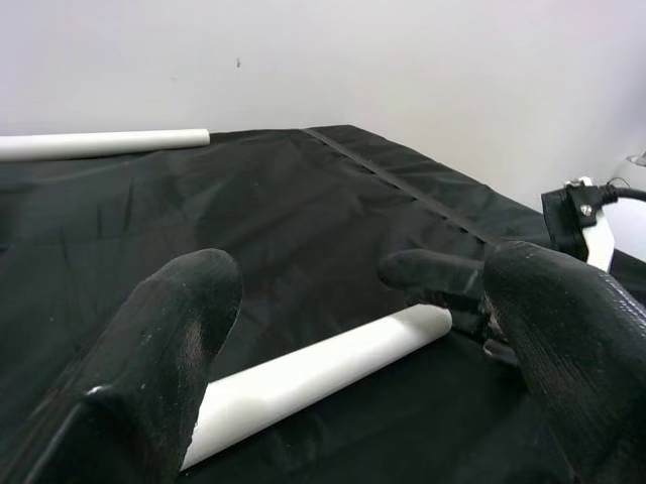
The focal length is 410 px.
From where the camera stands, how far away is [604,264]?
211 millimetres

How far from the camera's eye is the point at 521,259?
0.088 metres

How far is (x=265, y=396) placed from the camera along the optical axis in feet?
0.666

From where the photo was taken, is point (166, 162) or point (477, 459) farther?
point (166, 162)

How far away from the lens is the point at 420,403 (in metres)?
0.238

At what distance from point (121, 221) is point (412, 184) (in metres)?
0.365

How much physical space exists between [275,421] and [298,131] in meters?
0.587

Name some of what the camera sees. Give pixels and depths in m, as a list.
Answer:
- tube [313, 373]: 0.221 m

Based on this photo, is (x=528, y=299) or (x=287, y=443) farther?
(x=287, y=443)

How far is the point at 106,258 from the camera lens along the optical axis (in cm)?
34.2

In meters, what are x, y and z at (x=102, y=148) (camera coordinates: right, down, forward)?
(-0.290, -0.114, 0.522)

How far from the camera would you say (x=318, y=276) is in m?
0.348

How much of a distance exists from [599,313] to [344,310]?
248mm

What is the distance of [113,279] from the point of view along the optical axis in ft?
1.038

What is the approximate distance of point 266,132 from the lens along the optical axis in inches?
27.65

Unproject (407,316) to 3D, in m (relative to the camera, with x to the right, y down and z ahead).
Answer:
(0.051, 0.051, 0.270)

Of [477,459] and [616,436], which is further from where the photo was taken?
[477,459]

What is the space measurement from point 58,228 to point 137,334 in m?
0.386
